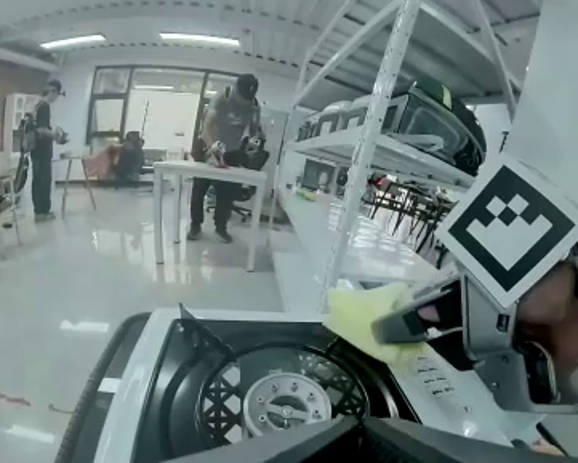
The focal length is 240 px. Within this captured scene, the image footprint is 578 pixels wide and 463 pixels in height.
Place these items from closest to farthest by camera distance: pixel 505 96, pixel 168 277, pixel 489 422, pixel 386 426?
pixel 386 426 → pixel 489 422 → pixel 505 96 → pixel 168 277

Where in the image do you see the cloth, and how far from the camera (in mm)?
(362, 318), 218 mm

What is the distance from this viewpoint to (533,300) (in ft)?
0.268

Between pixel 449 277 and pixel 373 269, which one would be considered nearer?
pixel 449 277

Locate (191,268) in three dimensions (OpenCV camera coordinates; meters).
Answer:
(-0.786, 0.267, 1.952)

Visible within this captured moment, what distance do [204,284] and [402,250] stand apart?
136.1cm

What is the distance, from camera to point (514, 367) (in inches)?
3.50

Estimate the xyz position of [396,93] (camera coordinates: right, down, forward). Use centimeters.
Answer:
(31.5, -46.6, 72.2)

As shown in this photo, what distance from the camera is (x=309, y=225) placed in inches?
49.78

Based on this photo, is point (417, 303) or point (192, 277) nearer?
point (417, 303)

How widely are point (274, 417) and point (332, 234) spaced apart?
1038 millimetres

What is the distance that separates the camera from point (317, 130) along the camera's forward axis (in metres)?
1.454

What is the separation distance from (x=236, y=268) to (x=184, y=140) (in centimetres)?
405.6

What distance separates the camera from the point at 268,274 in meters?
2.006

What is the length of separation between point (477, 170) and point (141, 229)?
9.698 ft

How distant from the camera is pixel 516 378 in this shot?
0.087 meters

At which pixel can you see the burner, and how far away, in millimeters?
(266, 399), 163 millimeters

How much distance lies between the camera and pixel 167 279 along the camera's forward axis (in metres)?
1.735

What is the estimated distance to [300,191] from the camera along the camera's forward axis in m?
2.146
